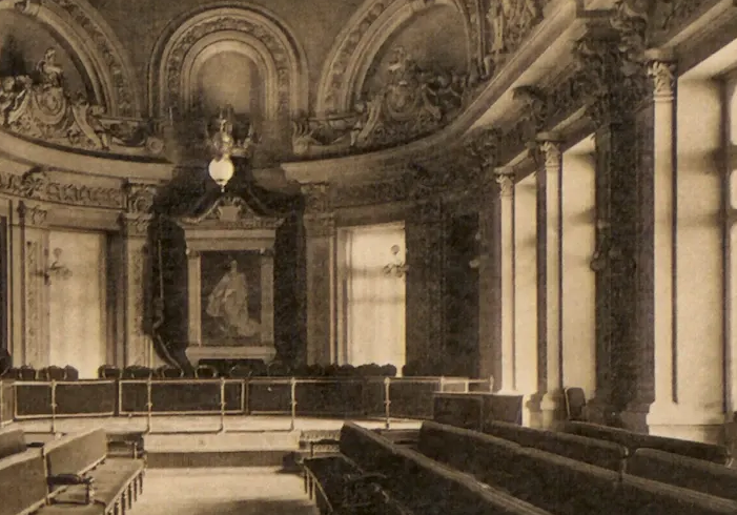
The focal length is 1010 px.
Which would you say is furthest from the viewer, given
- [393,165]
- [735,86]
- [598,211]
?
[393,165]

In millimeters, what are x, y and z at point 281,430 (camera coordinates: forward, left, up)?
(13623, 1197, -2371)

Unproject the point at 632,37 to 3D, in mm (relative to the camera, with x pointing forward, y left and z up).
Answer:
(10689, -2594, 2161)

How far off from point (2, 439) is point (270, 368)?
35.6 ft

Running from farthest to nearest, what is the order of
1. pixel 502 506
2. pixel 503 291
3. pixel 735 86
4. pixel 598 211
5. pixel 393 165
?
pixel 393 165
pixel 503 291
pixel 598 211
pixel 735 86
pixel 502 506

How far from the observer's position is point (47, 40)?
18.7 metres

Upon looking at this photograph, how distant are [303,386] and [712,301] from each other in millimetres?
7589

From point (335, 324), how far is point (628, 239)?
355 inches

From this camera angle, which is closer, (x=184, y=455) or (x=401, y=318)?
(x=184, y=455)

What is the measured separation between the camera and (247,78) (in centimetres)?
2029

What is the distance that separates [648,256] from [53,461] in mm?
6101

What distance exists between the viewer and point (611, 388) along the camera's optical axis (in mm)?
10899

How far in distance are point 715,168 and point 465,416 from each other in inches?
176

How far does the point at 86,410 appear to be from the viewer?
1509 centimetres

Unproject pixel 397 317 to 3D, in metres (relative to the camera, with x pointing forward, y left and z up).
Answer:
(19.59, -0.54, -1.19)

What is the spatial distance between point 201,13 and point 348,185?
4.39 metres

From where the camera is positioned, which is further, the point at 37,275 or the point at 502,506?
the point at 37,275

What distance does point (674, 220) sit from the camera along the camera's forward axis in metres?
10.0

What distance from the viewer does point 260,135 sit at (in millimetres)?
20109

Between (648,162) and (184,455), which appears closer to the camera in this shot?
(648,162)

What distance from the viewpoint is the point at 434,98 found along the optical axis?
18.0 metres

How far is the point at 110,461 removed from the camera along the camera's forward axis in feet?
32.3

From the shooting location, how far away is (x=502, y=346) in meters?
15.7
